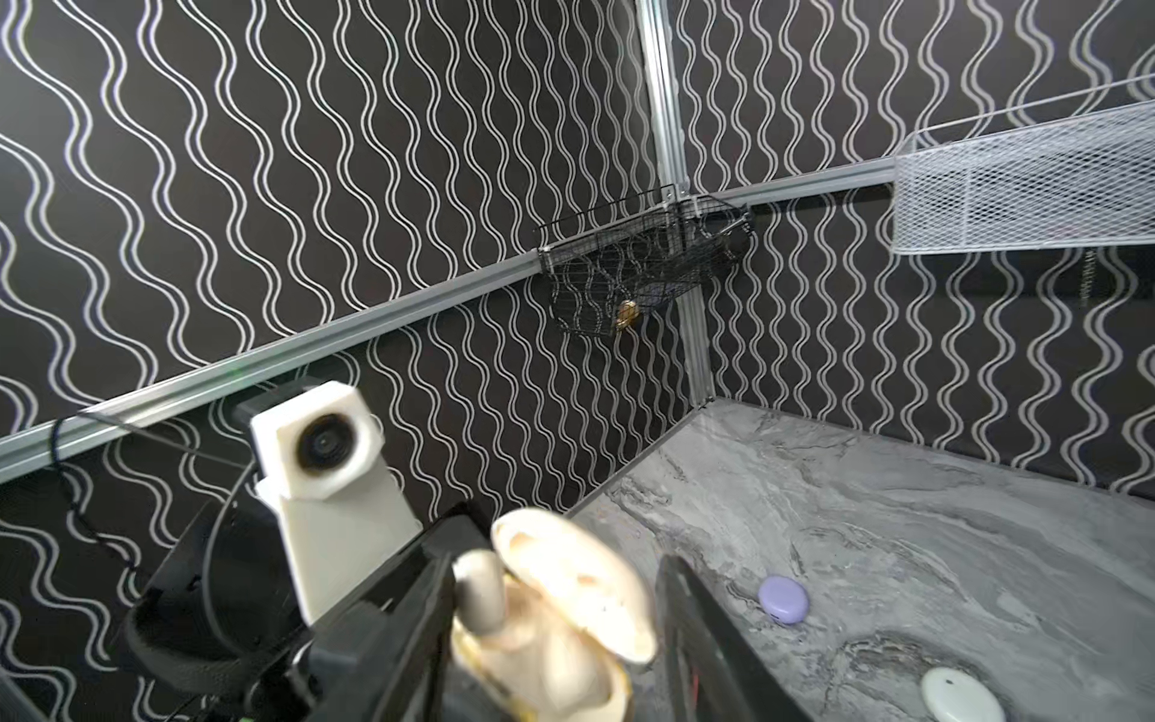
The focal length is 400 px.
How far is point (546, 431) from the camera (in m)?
0.70
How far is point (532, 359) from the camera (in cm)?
66.2
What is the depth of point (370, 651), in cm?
6.6
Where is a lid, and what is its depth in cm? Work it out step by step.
Location: (559, 560)
Opposite edges: (557, 609), (609, 548)
Size in pixels = sqrt((609 - 557)^2 + (609 - 548)^2) = 80 px
Real size ≈ 2.0 cm
Depth = focal length * real size / size in pixels = 400 * 2.0 / 80 = 10.0 cm
